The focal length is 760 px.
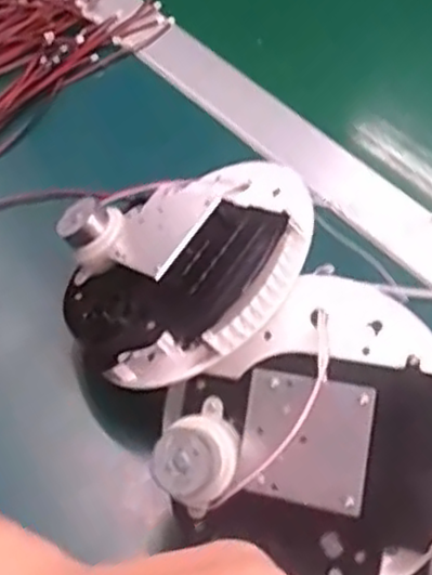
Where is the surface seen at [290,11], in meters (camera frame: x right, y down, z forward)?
(0.108, -0.398, 1.081)

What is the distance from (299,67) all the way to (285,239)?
0.900 meters

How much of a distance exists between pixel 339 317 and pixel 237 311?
0.139ft

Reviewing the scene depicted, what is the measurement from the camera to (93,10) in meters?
0.517

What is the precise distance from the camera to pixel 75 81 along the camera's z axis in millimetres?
483

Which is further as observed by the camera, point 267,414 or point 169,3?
point 169,3

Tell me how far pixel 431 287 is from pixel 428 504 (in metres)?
0.154

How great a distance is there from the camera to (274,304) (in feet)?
1.041

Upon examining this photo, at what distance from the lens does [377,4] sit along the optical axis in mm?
1119

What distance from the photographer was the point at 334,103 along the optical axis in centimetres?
123.0

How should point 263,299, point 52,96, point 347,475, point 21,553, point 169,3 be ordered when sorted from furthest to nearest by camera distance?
point 169,3 > point 52,96 > point 263,299 > point 347,475 > point 21,553

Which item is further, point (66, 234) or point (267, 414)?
point (66, 234)

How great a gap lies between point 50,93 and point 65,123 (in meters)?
0.023

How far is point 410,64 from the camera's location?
3.868 feet

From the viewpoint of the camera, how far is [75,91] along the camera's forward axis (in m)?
0.479

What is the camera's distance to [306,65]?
45.84 inches

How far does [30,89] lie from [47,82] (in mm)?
11

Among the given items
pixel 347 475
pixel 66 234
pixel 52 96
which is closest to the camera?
pixel 347 475

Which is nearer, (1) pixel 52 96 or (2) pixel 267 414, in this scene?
(2) pixel 267 414

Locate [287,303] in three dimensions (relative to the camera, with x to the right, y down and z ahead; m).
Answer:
(0.030, 0.006, 0.323)

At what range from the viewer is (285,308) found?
0.323m

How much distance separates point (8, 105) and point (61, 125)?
1.33 inches

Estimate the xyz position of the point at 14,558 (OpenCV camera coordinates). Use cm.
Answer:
(-4.9, 6.6, 19.1)
